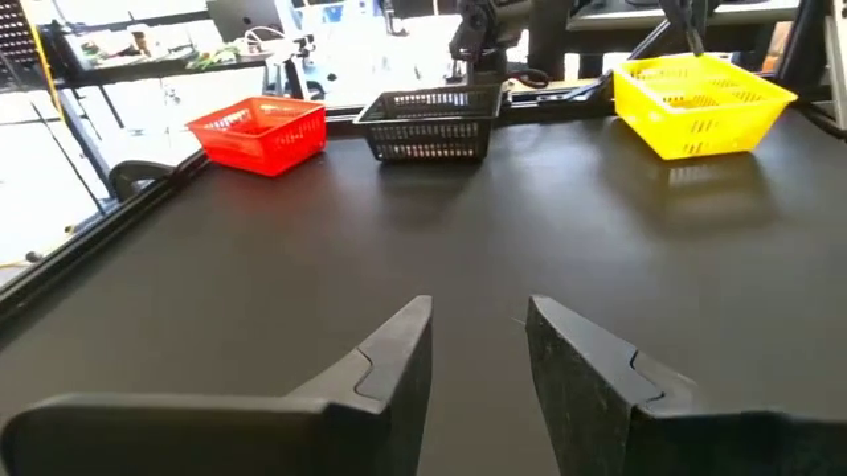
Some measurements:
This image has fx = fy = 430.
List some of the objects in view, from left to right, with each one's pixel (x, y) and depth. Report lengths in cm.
- red plastic basket: [264, 135]; 46.3 cm
- black plastic basket: [444, 123]; 44.4 cm
- yellow plastic basket: [683, 106]; 50.6 cm

